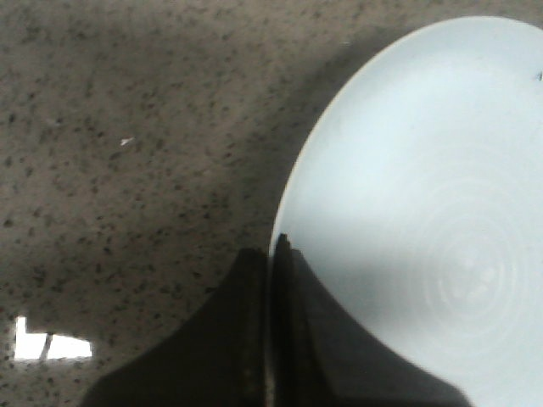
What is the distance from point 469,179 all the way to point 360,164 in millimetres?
52

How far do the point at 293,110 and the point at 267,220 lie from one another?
0.046m

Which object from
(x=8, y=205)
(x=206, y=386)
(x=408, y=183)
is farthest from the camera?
(x=408, y=183)

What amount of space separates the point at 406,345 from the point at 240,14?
0.148 metres

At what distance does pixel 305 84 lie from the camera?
0.169m

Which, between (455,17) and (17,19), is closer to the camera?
(17,19)

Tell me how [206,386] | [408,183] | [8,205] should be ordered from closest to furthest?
[206,386] < [8,205] < [408,183]

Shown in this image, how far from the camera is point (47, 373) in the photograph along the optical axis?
140mm

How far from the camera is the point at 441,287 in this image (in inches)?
6.86

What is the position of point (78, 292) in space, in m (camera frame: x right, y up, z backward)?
(-0.066, -0.037, -0.144)

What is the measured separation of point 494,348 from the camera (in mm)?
180

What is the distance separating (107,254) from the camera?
14.7 cm

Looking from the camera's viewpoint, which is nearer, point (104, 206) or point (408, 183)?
point (104, 206)

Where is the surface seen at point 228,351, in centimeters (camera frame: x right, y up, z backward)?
(-0.7, -2.7, -6.8)

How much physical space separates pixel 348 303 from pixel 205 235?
2.38 inches

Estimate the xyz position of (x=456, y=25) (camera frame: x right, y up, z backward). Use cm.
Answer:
(7.0, 6.0, -16.0)

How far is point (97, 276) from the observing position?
145mm

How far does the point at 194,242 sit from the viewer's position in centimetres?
15.4

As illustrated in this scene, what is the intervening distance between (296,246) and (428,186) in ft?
0.209

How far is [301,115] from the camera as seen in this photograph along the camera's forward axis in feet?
0.552

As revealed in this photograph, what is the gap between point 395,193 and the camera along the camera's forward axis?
168 mm
